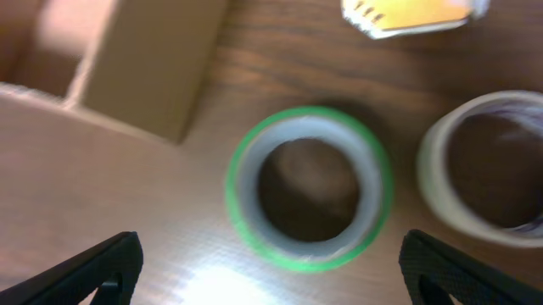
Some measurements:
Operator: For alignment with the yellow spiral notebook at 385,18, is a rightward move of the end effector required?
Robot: Yep
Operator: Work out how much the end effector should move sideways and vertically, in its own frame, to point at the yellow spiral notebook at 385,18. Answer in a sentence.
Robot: It's 7.9 centimeters to the right and 7.6 centimeters up in the gripper's frame.
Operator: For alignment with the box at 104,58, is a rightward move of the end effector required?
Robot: Nope
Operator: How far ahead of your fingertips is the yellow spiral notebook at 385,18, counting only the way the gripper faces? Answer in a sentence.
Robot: The along-axis distance from the fingertips to the yellow spiral notebook at 385,18 works out to 13.7 centimeters.
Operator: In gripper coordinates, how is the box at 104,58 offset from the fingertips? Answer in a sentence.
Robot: Shift 7.8 centimeters to the left, 5.7 centimeters up and 6.3 centimeters forward.
